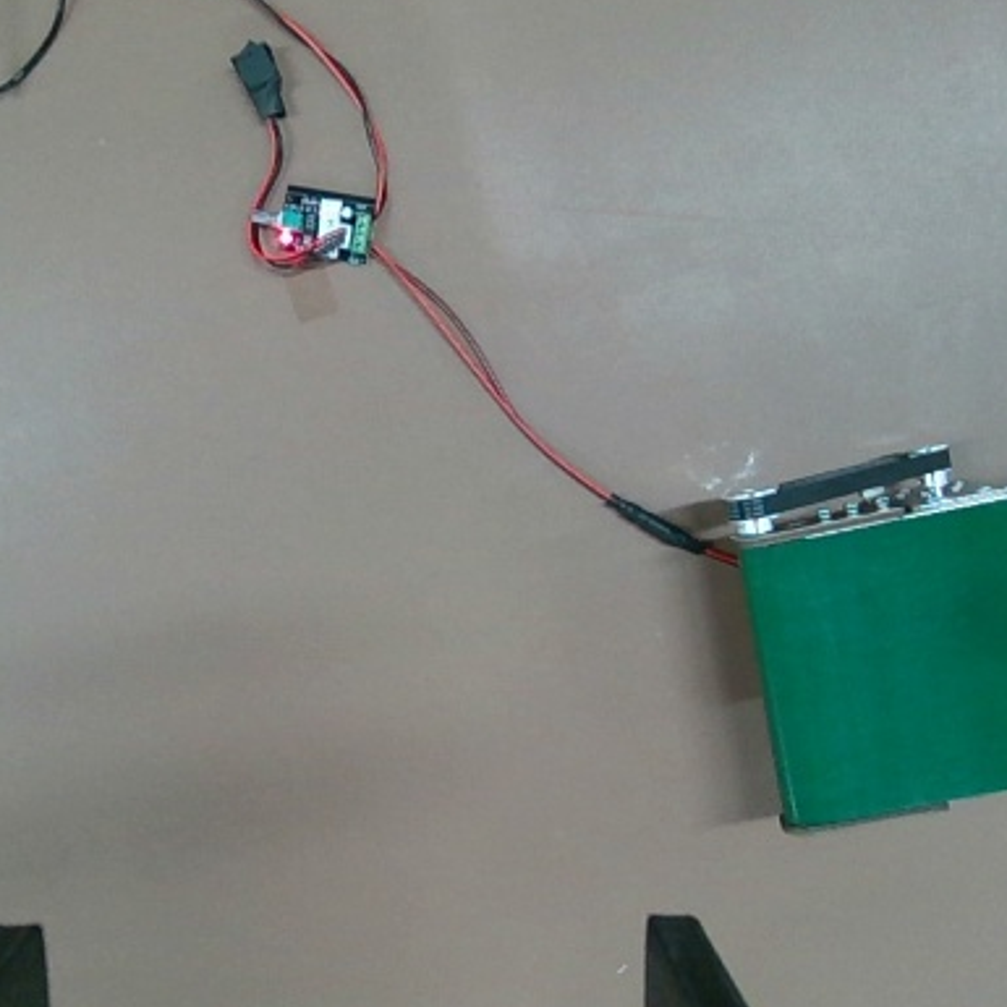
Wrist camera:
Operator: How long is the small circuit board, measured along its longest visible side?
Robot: 4.9 cm
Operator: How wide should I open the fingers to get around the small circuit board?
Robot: 3.5 cm
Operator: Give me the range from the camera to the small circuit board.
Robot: 54.3 cm
